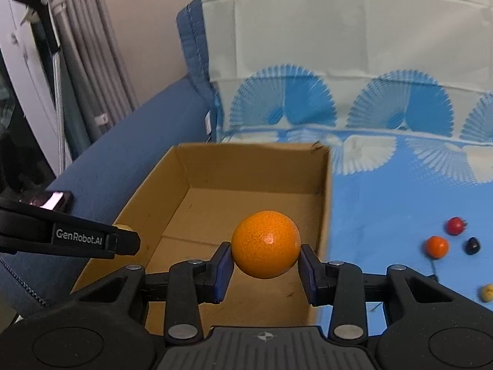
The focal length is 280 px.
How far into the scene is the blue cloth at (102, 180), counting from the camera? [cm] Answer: 42.6
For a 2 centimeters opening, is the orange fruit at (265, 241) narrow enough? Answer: no
